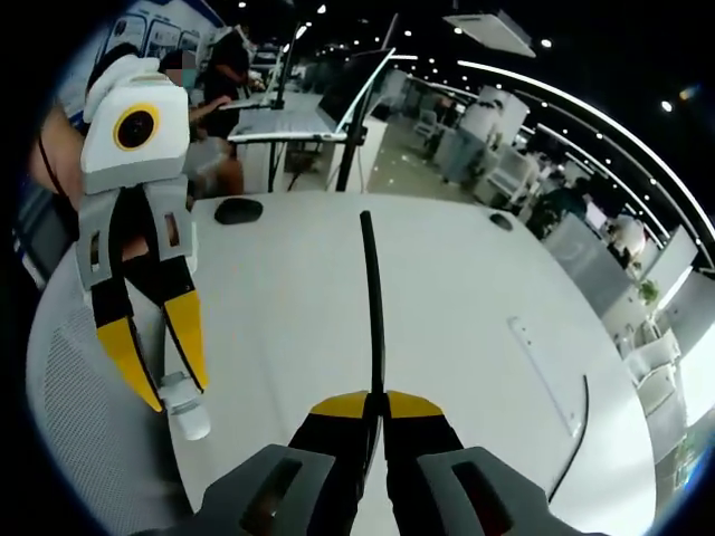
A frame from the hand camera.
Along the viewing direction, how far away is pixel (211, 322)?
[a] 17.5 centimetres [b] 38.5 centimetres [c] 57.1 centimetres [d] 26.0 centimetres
d

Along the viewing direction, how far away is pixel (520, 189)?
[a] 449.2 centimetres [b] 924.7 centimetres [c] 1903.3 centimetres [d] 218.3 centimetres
d

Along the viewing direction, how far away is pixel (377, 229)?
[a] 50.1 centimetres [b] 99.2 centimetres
a

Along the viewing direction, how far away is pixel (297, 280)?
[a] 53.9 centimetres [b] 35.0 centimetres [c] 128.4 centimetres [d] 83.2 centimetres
b

